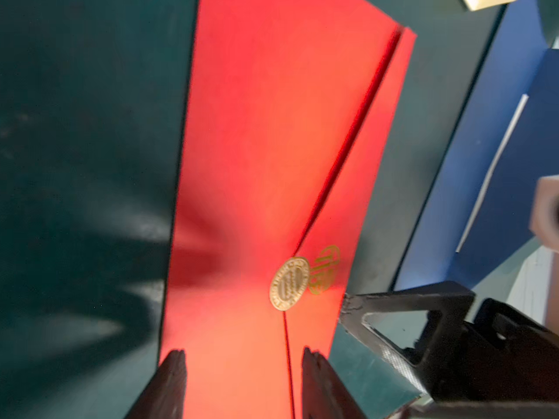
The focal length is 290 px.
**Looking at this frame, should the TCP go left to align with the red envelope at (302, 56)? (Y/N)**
N.

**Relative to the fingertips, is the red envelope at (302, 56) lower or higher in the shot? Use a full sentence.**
In the shot, the red envelope at (302, 56) appears higher than the fingertips.

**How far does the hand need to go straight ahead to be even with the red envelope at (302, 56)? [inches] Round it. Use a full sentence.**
The forward offset of the red envelope at (302, 56) from the gripper's fingertips along the gripper's axis is 2 in.

